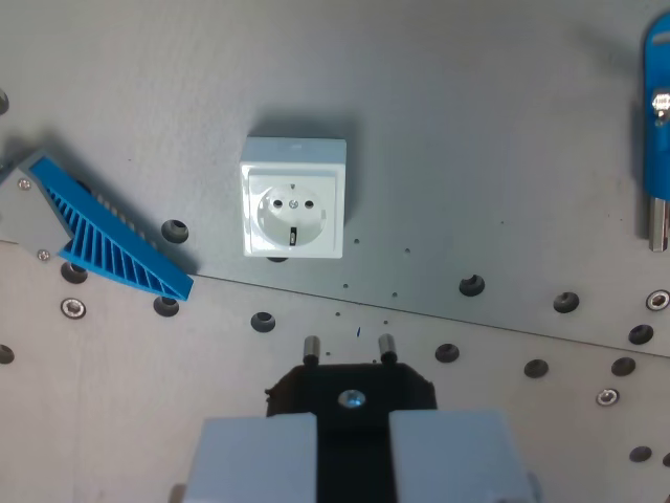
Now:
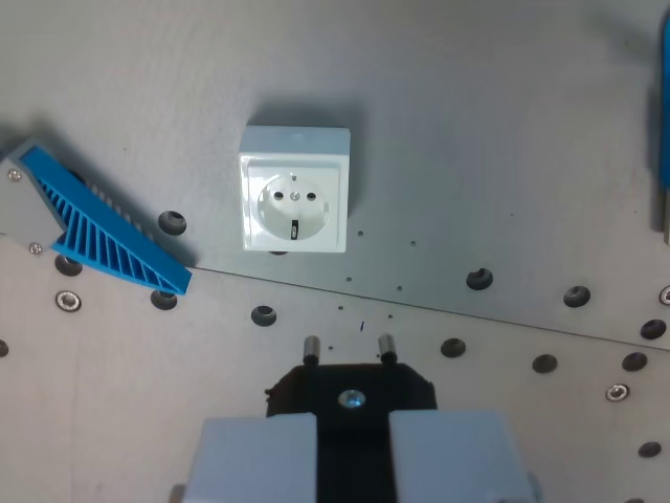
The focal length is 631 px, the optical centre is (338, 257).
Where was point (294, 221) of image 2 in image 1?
[293, 228]
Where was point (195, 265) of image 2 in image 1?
[196, 272]
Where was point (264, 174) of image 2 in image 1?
[264, 183]
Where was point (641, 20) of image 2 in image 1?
[623, 36]
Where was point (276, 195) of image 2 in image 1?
[276, 203]
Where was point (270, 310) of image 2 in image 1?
[269, 317]
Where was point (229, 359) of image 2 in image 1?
[229, 365]
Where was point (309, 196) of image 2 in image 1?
[307, 204]
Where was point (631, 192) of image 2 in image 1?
[617, 200]
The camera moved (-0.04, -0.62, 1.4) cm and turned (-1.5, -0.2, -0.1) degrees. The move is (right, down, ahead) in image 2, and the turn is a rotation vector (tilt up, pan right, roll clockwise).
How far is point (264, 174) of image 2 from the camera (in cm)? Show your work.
Match in image 1: (264, 183)
Lens distortion: small
Without the rotation = (264, 183) rotated by (1.5, 0.2, 0.1) degrees = (266, 166)
Disparity in y = 166 - 174 = -8 px, too small to triangulate
Depth ≈ 33.7 cm
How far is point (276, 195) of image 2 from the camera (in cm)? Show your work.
Match in image 1: (276, 203)
Lens distortion: small
Without the rotation = (276, 203) rotated by (1.5, 0.2, 0.1) degrees = (278, 186)
Disparity in y = 186 - 195 = -9 px, too small to triangulate
Depth ≈ 35.4 cm
